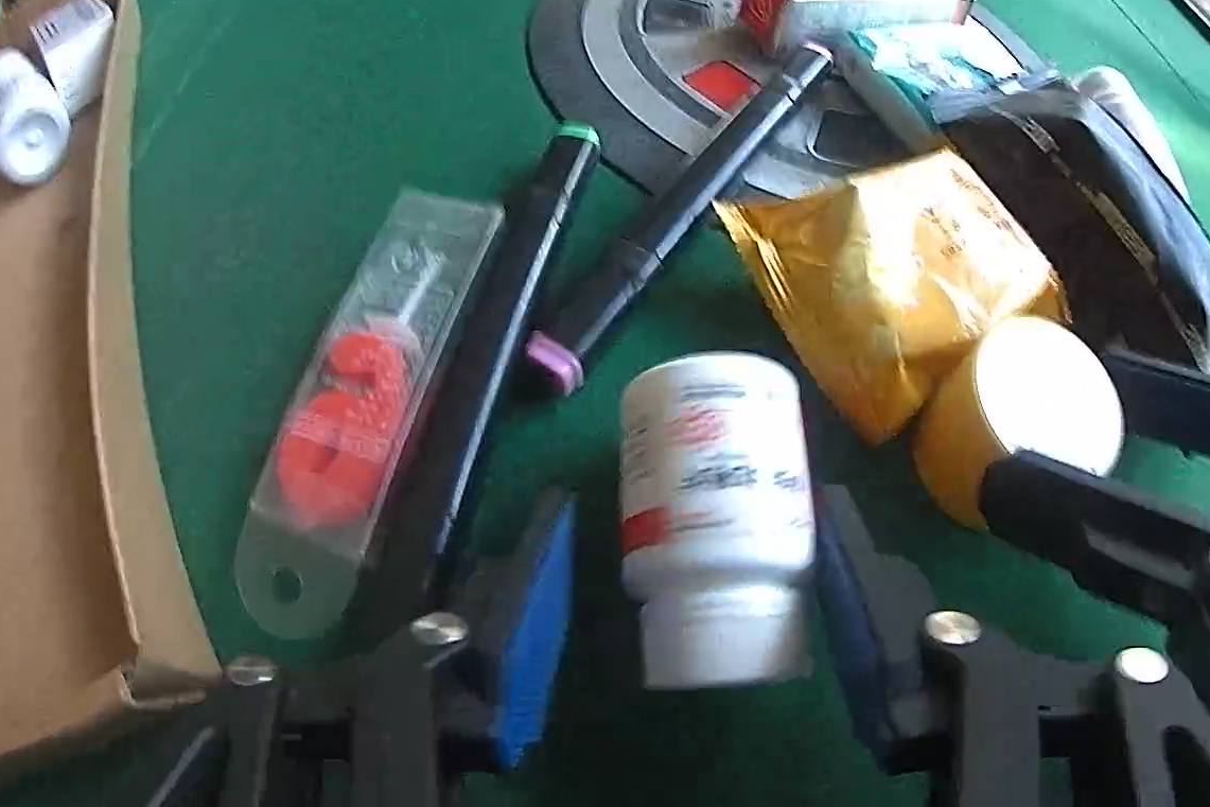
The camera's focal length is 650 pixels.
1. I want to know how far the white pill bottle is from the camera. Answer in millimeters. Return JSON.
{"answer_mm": 100}
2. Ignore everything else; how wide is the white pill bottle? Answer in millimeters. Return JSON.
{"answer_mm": 33}
